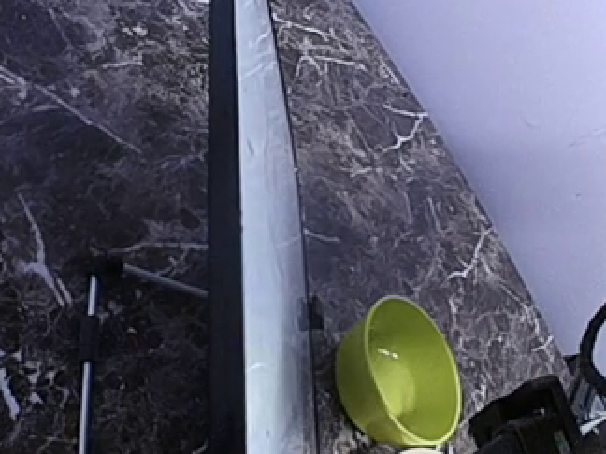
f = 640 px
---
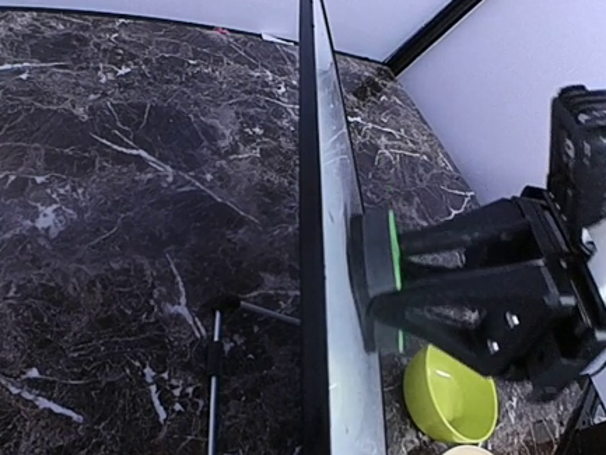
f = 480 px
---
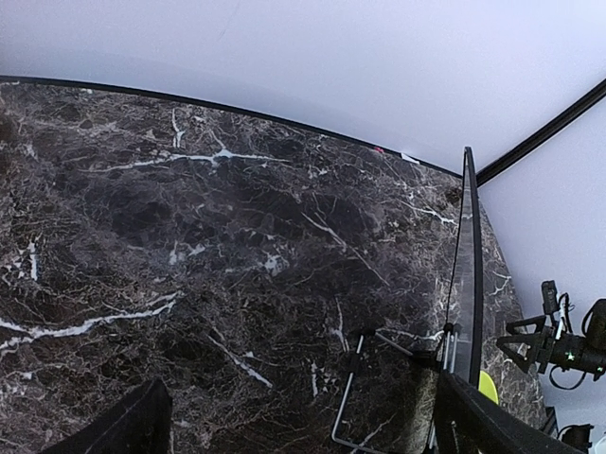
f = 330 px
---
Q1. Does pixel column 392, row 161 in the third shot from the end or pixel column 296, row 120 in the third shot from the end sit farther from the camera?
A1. pixel column 392, row 161 in the third shot from the end

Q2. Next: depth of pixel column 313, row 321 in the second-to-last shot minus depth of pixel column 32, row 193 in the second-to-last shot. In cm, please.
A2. -20.4 centimeters

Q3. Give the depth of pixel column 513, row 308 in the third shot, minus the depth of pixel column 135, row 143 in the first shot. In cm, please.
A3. 24.6 centimeters

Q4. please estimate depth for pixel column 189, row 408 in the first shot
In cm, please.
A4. 35.8 centimeters

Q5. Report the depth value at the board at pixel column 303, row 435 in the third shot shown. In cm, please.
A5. 29.9 centimeters

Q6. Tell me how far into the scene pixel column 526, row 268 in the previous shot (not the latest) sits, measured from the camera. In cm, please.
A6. 19.3 centimeters

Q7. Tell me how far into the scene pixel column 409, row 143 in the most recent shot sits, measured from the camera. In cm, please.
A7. 68.8 centimeters

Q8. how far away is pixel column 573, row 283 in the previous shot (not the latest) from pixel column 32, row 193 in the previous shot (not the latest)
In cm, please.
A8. 34.3 centimeters

